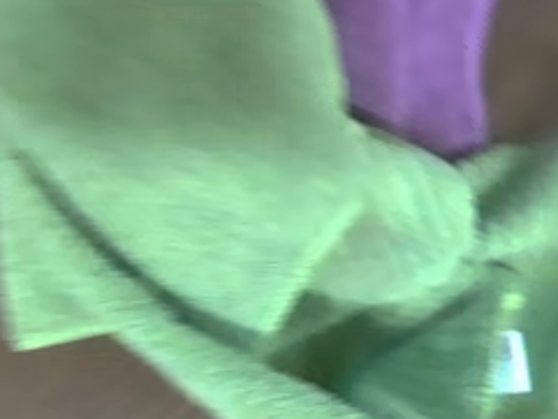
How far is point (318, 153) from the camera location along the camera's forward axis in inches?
9.16

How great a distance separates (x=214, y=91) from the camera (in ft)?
0.751

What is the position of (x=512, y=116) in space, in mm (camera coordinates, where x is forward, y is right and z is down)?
(325, 92, -37)

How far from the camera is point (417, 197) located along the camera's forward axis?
10.14 inches

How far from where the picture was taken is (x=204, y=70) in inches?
9.01

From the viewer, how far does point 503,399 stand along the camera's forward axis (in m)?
0.284

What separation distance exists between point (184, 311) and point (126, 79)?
0.076 meters

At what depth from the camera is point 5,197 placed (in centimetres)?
24.2

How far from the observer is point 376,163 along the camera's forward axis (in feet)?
0.799

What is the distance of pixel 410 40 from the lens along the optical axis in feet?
0.929

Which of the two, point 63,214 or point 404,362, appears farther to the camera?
point 404,362

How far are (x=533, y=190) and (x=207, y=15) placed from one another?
5.46 inches

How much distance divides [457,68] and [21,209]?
0.169 metres

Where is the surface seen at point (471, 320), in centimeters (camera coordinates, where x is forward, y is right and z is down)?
(27.3, 6.6, 3.9)

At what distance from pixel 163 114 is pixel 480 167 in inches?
5.23

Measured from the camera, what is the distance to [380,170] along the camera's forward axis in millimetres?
245

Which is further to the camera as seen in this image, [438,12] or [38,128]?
[438,12]

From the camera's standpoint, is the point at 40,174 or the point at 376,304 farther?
the point at 376,304

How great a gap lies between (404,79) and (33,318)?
15.9 cm

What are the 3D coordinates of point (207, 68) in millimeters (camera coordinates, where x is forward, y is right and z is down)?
(229, -22, -42)
